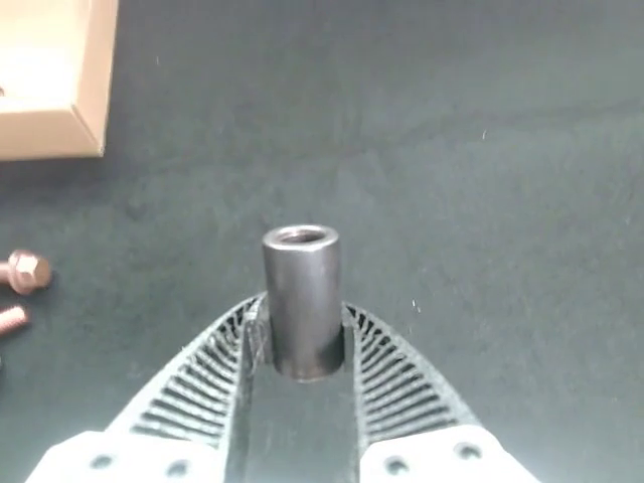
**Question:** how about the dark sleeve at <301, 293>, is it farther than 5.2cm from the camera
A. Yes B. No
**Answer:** A

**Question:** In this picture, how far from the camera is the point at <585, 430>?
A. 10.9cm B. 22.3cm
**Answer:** B

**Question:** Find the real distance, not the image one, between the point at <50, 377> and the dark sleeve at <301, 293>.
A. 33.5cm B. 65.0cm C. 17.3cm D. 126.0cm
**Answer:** C

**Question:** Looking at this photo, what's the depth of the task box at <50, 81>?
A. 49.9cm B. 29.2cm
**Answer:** B

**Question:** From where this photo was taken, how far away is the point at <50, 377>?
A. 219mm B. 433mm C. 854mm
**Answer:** A

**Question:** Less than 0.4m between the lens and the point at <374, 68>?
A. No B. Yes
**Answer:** B

